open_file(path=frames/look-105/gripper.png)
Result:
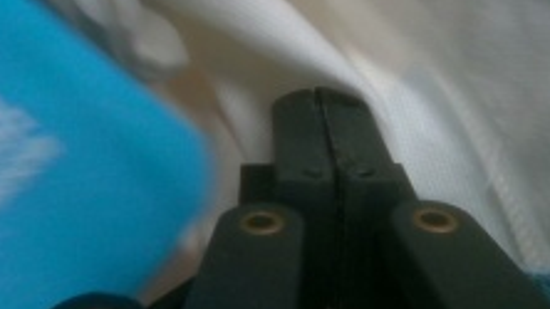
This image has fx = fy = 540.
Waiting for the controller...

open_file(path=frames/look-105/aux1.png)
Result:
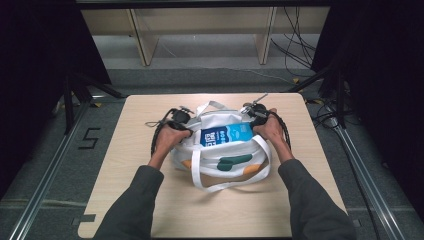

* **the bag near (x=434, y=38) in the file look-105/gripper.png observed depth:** 0.115m
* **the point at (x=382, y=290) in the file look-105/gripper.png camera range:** 0.075m
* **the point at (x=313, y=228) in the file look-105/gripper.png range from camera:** 0.078m
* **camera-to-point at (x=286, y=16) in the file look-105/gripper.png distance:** 0.102m
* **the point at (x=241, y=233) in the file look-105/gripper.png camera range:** 0.069m
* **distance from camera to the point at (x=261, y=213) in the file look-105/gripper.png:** 0.072m
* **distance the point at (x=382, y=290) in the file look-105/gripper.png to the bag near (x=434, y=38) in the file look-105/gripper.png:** 0.062m
